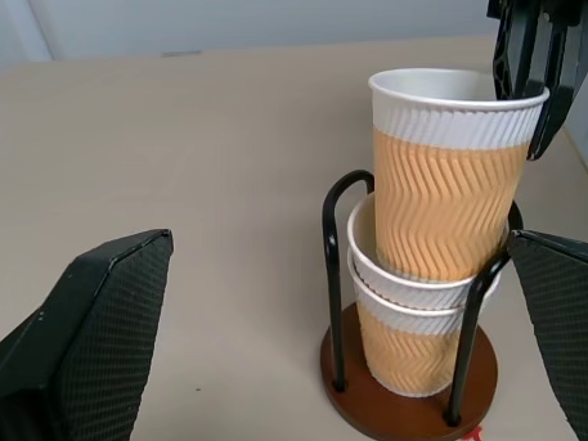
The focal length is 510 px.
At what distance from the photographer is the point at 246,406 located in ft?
0.997

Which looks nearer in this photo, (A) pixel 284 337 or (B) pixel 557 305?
(B) pixel 557 305

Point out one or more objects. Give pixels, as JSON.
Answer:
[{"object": "wire cup holder", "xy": [395, 422]}]

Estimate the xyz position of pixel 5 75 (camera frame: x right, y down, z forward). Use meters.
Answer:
(-0.460, -0.233, 0.794)

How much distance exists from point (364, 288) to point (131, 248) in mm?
179

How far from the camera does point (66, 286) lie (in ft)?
0.236

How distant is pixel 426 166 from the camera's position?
0.640 feet

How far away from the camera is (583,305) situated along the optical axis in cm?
7.9

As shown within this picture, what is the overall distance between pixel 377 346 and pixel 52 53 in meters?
0.877

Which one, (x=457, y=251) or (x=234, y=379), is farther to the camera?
(x=234, y=379)

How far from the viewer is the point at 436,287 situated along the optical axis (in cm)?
22.4

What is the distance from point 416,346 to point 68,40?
34.25 inches

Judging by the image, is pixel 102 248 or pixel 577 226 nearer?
pixel 102 248

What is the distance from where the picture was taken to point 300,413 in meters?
0.298

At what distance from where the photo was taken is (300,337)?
0.337 meters

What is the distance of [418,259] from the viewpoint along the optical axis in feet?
0.734

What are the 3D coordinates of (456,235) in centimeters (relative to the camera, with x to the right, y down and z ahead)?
(6.7, 0.6, 21.0)

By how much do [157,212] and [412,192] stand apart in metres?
0.299
